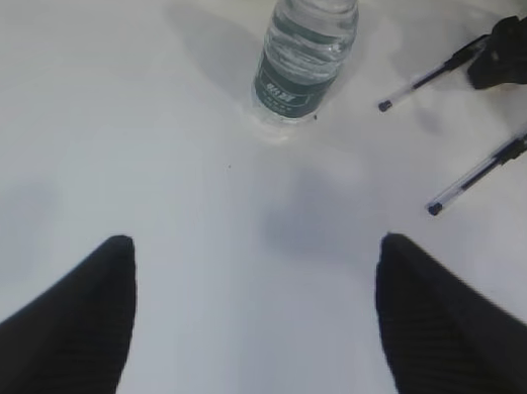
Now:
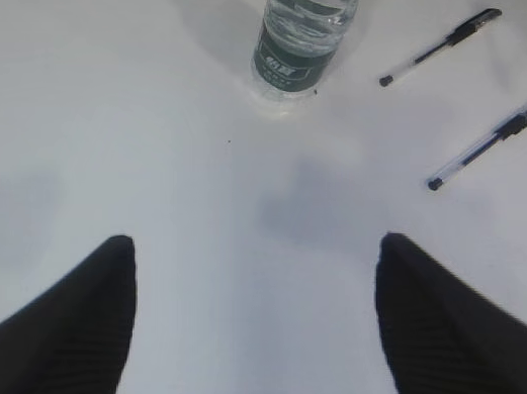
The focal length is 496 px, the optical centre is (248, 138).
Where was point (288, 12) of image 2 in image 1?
[289, 41]
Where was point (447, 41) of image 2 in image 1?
[445, 67]
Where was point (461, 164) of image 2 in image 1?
[461, 188]
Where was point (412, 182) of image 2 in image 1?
[412, 207]
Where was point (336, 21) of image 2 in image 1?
[335, 49]
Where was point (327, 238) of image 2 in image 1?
[328, 264]
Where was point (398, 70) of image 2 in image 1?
[396, 95]
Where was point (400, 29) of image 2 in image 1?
[398, 55]
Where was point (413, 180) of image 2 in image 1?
[413, 205]
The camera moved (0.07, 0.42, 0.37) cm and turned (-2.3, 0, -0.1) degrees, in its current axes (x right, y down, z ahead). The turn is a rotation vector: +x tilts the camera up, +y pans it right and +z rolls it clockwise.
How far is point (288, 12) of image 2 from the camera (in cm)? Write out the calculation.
In image 1: (289, 41)
Lens distortion: small
Without the rotation = (289, 41) rotated by (2.3, 0, 0.1) degrees = (290, 20)
Parallax in y = 20 - 12 = 8 px, too small to triangulate
Depth ≈ 31.9 cm
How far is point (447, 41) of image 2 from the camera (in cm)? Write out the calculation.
In image 1: (445, 67)
Lens distortion: small
Without the rotation = (445, 67) rotated by (2.3, 0, 0.1) degrees = (446, 47)
Parallax in y = 47 - 41 = 6 px, too small to triangulate
Depth ≈ 46.2 cm
